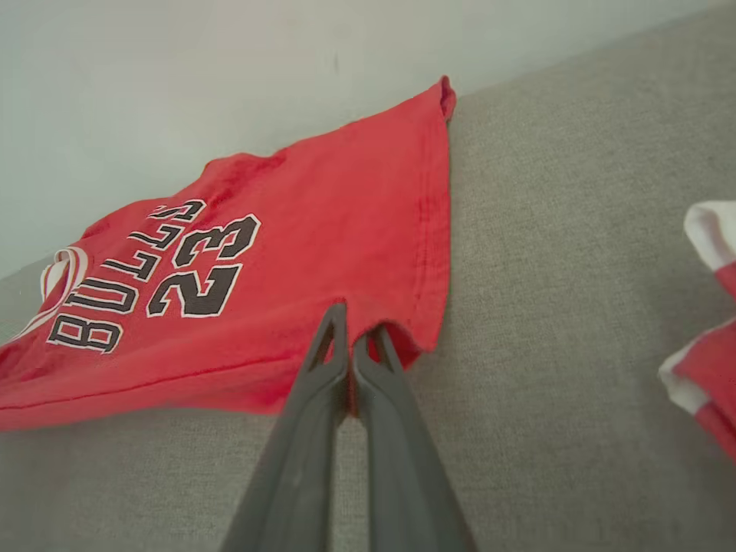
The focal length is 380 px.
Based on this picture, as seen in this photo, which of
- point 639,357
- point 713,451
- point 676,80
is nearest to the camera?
point 713,451

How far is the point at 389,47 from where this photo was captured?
381 mm

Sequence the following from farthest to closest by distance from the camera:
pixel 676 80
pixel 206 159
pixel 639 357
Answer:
1. pixel 206 159
2. pixel 676 80
3. pixel 639 357

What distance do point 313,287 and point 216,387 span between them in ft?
0.231

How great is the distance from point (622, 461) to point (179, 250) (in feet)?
0.985

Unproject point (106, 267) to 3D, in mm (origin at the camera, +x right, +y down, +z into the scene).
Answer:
(-213, -7, 301)

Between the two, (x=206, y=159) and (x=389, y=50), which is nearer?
(x=389, y=50)

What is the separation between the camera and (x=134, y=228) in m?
0.338

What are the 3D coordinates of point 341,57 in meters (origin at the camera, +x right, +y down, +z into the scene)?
(-0.027, -0.228, 0.389)

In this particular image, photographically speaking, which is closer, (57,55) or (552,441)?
(552,441)

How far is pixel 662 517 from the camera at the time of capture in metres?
0.113

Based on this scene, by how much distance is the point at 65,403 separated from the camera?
0.193 m

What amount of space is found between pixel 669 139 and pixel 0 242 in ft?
3.094

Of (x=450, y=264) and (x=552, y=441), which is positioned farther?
(x=450, y=264)

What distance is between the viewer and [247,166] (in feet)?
1.103

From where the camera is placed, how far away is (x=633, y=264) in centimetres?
15.7

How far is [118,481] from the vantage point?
19.2 cm

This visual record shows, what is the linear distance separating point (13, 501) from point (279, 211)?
246mm

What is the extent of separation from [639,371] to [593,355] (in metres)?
0.015

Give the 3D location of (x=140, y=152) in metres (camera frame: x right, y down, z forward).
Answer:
(-0.301, -0.164, 0.490)

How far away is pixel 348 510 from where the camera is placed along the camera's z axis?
14.6 centimetres

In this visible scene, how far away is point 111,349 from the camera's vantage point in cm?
25.3

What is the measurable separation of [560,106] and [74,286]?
38.3 centimetres
